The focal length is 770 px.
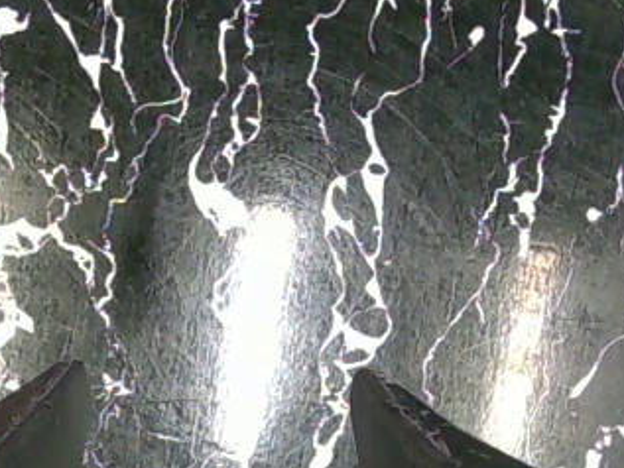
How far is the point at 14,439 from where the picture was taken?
97 mm

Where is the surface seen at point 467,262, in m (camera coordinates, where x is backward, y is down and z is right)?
(-0.324, 0.012, 0.063)

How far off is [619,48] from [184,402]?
228 millimetres

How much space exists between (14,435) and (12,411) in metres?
0.011

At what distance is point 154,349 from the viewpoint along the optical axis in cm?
29.4

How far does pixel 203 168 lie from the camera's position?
0.964 feet

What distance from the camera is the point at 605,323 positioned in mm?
343

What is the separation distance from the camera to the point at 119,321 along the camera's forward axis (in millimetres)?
290

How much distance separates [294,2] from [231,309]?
12.0 cm

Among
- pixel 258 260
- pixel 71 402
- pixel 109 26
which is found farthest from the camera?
pixel 258 260

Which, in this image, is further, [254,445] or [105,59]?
[254,445]

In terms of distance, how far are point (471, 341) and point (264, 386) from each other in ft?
0.294

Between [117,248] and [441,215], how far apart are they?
131 mm

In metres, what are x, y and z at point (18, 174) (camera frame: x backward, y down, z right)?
(-0.277, -0.022, -0.109)

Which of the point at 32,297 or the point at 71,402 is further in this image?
the point at 32,297

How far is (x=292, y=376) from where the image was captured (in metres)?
0.309

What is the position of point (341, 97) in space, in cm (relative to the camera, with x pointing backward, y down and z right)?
(-30.5, -5.3, 1.1)

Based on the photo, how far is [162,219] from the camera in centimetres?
29.1

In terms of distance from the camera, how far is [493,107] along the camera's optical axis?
321mm

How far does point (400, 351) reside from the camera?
0.320 meters

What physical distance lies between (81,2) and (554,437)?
0.264 meters

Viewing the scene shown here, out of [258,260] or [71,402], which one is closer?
[71,402]

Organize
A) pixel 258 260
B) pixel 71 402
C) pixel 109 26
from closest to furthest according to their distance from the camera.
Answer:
pixel 71 402, pixel 109 26, pixel 258 260
